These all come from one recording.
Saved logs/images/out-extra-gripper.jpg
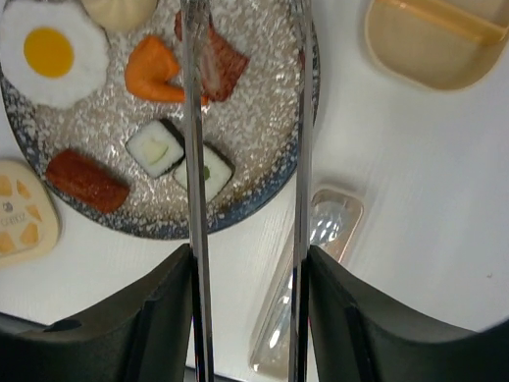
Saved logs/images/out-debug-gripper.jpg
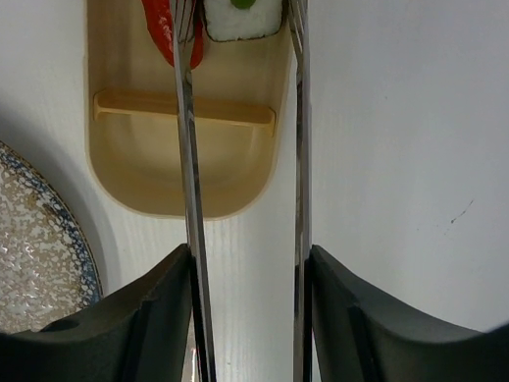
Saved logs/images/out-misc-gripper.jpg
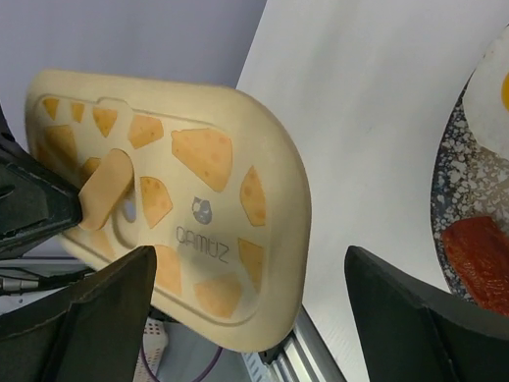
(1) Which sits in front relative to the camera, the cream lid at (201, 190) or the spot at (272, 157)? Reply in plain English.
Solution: The nearer one is the spot at (272, 157).
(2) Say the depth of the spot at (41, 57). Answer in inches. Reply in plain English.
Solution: It's roughly 21.8 inches from the lens.
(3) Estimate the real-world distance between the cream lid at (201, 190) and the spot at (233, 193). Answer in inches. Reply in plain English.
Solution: Straight line: 0.6 inches.
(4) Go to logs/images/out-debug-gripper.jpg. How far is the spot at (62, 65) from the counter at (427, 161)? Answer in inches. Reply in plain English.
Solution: About 9.7 inches.
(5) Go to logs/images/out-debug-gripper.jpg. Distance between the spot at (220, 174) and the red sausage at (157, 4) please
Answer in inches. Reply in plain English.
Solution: My estimate is 4.1 inches.
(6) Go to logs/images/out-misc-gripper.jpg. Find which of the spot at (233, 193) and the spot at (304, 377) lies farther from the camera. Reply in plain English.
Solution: Probably the spot at (304, 377).
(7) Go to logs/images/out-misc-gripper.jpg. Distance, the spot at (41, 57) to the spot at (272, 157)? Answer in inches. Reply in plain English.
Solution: My estimate is 22.4 inches.
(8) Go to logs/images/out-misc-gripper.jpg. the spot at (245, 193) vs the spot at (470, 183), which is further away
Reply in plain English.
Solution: The spot at (470, 183) sits farther back.
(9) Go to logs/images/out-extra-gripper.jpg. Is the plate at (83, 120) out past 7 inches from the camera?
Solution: Yep
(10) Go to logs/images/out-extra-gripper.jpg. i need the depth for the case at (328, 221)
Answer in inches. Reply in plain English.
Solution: Around 13.1 inches.
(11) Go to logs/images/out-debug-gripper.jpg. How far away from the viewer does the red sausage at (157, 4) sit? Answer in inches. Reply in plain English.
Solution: I'd estimate 7.5 inches.
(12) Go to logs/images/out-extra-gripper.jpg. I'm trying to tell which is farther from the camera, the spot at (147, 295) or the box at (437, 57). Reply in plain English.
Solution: My answer is the box at (437, 57).
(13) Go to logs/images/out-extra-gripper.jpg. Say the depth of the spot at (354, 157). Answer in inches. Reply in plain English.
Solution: 13.4 inches, roughly.
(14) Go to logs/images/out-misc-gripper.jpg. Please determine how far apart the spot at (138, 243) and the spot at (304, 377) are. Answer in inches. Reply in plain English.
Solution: I get 12.2 inches.
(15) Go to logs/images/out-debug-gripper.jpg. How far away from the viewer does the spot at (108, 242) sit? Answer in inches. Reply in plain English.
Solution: Its depth is about 10.4 inches.
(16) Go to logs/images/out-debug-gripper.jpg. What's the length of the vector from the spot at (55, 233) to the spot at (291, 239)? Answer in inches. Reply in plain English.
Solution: Best guess: 6.3 inches.
